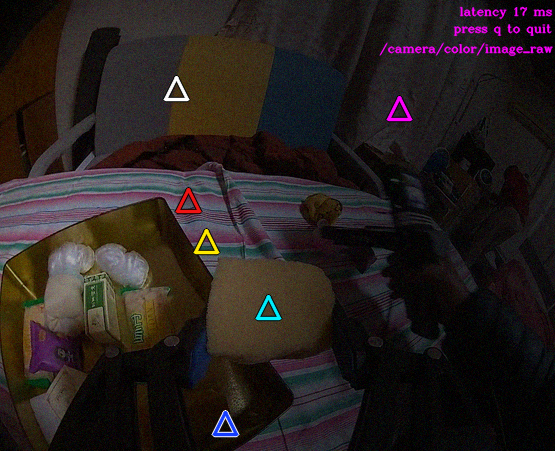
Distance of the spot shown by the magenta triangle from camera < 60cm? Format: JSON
{"result": false}
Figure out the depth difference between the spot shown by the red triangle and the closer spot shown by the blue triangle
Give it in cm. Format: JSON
{"result_cm": 19}
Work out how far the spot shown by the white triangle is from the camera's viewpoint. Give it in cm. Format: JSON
{"result_cm": 62}
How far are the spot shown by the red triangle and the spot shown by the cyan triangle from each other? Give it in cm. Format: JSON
{"result_cm": 29}
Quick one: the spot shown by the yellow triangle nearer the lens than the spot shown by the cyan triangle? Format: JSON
{"result": false}
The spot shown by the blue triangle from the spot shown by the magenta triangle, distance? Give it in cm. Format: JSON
{"result_cm": 140}
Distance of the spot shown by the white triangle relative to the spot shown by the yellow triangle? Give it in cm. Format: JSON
{"result_cm": 75}
